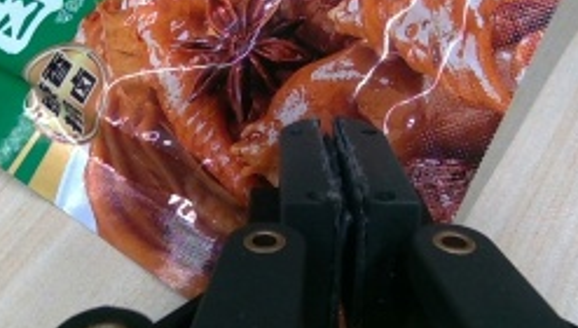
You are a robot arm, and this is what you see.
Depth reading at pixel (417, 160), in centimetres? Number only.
11.1

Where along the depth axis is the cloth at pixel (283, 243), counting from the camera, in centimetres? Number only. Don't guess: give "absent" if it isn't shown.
absent

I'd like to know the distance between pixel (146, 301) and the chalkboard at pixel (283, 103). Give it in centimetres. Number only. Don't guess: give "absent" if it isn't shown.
absent

